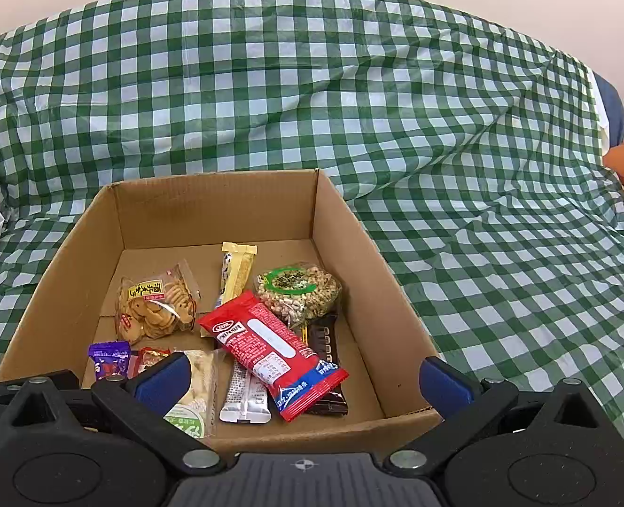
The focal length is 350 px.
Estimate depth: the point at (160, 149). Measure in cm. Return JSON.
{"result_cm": 58.2}
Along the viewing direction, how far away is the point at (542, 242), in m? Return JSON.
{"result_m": 0.594}
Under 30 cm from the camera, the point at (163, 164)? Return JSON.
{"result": false}
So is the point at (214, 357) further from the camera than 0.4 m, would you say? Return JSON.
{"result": false}
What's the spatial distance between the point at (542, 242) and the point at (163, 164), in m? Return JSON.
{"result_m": 0.745}
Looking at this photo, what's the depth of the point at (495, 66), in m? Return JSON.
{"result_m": 0.696}
